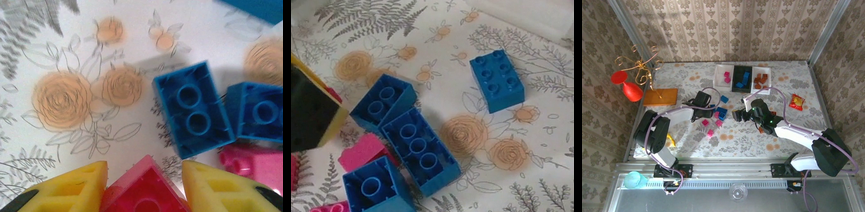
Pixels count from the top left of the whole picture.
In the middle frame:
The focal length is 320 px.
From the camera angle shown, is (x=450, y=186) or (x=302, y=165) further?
(x=302, y=165)

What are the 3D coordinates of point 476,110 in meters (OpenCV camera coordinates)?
(0.037, 0.004, 0.272)

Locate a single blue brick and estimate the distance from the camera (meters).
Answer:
(496, 79), 0.262 meters

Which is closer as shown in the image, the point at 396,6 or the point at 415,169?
the point at 415,169

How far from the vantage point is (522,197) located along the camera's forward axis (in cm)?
22.0

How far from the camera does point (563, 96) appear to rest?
0.258 meters

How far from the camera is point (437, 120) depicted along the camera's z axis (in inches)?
10.88

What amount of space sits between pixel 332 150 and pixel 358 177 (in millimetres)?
78

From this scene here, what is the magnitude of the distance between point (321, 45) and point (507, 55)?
0.206m

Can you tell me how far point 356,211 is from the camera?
8.05 inches

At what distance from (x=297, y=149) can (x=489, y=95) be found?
14.4 cm

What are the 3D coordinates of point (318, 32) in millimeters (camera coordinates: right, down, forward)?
(-130, -84, 390)

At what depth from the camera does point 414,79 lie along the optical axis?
311 millimetres

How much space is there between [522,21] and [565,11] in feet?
0.127

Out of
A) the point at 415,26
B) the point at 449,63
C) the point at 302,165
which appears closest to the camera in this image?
the point at 302,165

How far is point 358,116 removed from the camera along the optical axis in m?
0.276

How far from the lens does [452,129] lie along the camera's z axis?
0.267 meters

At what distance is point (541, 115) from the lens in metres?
0.253
